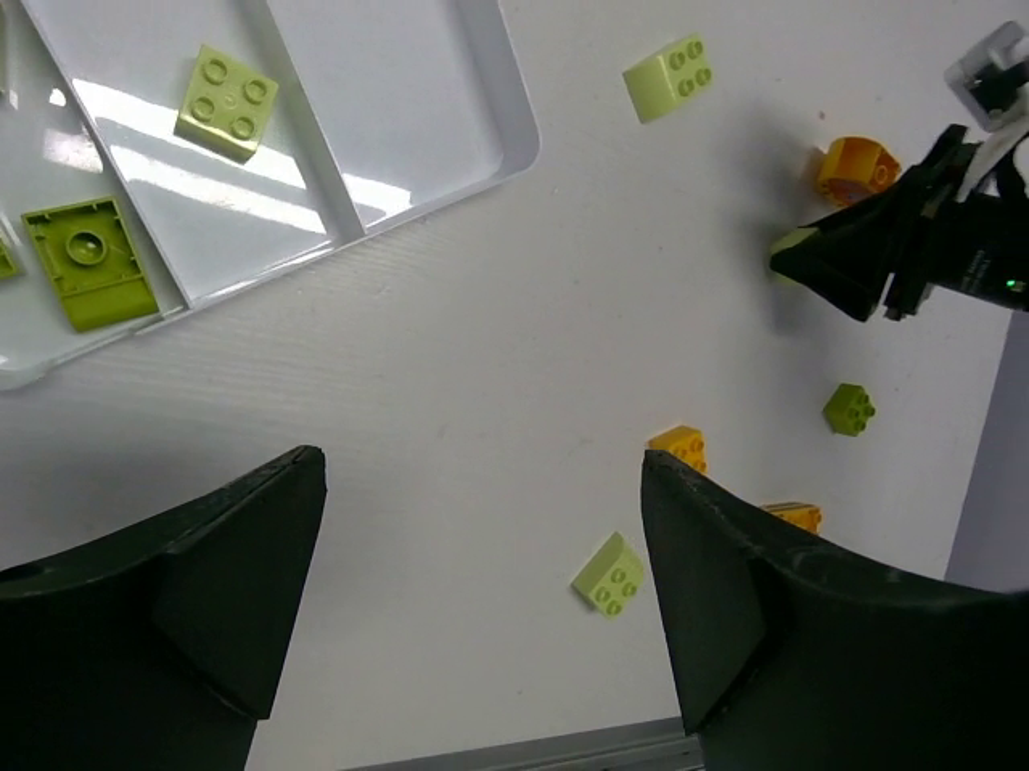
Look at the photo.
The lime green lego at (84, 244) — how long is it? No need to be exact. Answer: 46 mm
